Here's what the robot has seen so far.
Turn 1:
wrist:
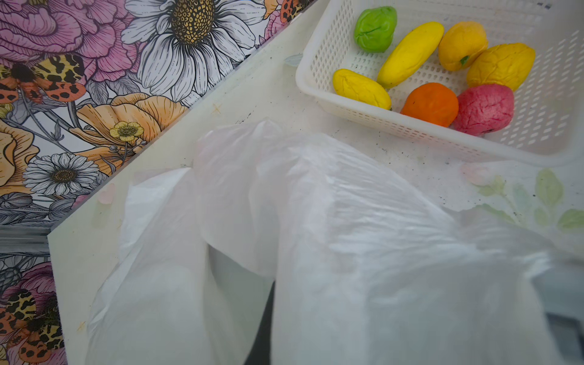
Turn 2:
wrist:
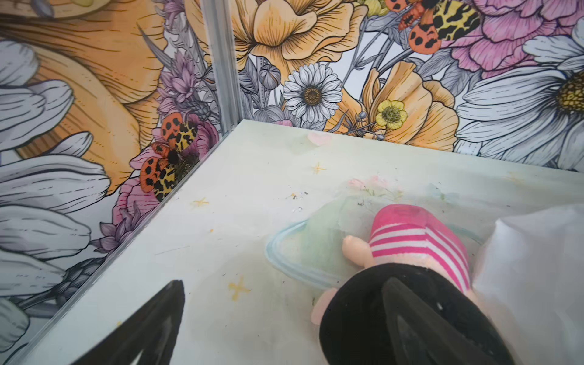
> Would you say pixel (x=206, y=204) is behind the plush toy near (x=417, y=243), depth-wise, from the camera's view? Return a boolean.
True
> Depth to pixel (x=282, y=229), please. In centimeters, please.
The depth is 27.1 cm.
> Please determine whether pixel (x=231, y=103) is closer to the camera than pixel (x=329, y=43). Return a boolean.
False
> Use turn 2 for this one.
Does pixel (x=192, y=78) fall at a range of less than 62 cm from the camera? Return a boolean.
True
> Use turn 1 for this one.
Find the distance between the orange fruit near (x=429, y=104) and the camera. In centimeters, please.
It's 29.9 cm away.
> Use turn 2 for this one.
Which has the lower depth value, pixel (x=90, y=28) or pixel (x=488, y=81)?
Pixel (x=90, y=28), it seems.
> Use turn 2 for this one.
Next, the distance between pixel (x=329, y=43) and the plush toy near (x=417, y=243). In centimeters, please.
I get 35.4 cm.
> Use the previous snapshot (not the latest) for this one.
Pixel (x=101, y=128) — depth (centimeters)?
The camera is 45.5 cm from pixel (x=101, y=128).
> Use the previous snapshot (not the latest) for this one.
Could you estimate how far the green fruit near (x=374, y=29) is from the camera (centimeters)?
Approximately 37.1 cm.
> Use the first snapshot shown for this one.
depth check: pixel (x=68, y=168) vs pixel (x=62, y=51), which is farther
The more distant is pixel (x=68, y=168).
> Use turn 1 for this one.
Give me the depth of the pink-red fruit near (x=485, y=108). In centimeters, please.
It's about 28.3 cm away.
